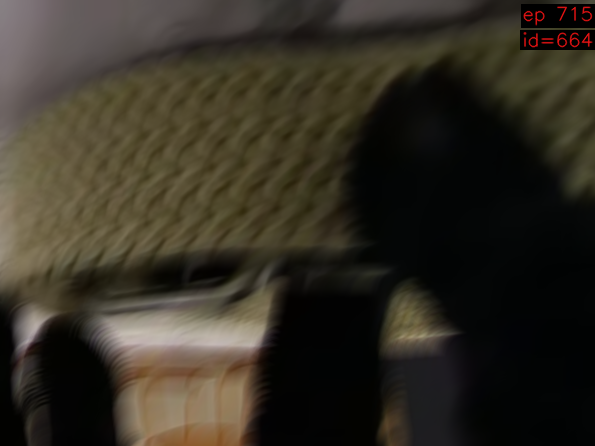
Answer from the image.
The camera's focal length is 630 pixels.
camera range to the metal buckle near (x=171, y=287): 115 mm
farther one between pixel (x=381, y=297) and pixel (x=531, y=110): Pixel (x=381, y=297)
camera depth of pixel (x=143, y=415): 669 mm
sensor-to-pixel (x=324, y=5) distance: 101 mm
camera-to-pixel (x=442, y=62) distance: 103 mm
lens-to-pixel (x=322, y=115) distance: 98 mm
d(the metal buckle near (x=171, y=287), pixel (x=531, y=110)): 62 mm
